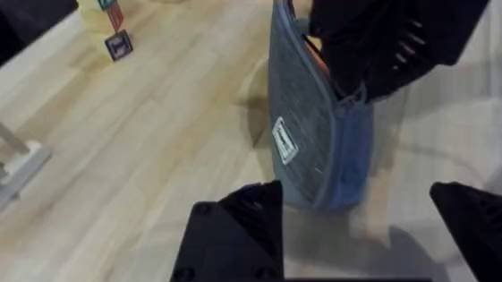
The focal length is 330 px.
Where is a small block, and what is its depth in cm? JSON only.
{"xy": [118, 43], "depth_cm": 38.0}
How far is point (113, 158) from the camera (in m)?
0.313
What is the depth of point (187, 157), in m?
0.317
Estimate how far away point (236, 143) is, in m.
0.328
